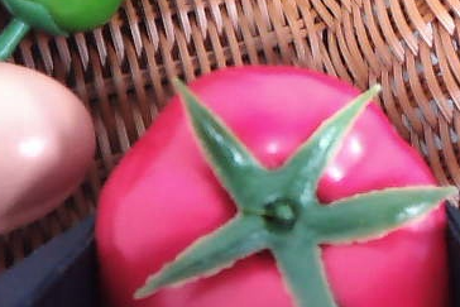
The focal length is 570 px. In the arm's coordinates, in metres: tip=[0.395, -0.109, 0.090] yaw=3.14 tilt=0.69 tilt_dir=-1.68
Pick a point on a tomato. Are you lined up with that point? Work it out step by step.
Tomato: at (279, 289)
Where the gripper would land if lowered vertically: (280, 224)
Error right in the picture ≈ -0.002 m
Error up in the picture ≈ -0.013 m
Picture right, in the arm's axes = (cos(yaw), sin(yaw)) = (cos(3.14), sin(3.14)) = (-1.000, 0.002)
Picture up, in the arm's axes = (-sin(yaw), cos(yaw)) = (-0.002, -1.000)
Move = error right × picture right + error up × picture up = -0.002 × (-1.000, 0.002) + (-0.013) × (-0.002, -1.000) = (0.002, 0.013) m
Goal = tip + move = (0.395, -0.109) + (0.002, 0.013) = (0.397, -0.096) m
Length of the move = √(0.002² + 0.013²) = 0.013 m
Lined up (within 0.02 m)? 0.013 < 0.02, so yes
